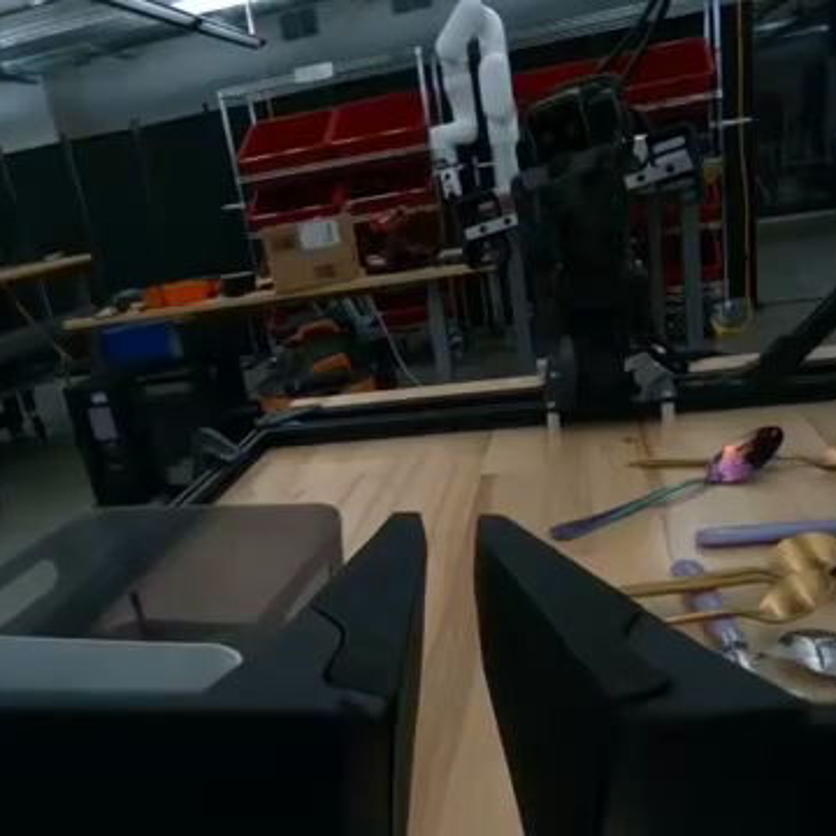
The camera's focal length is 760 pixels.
### Is the silver spoon at 834,653 on the left or right of the gripper as seen in the photo?
Right.

### Depth of the lilac handle at 730,535 from the viewer, in inches?
About 19.2 inches.

### For alignment with the lilac handle at 730,535, is a left correction of the hand required? (yes/no)
No.

### Is the silver spoon at 834,653 beyond where the jaws end up after a 20 inches advance along their pointing direction? (yes/no)
No.

### you need to point at the silver spoon at 834,653 - up or down in your camera picture?
Down.

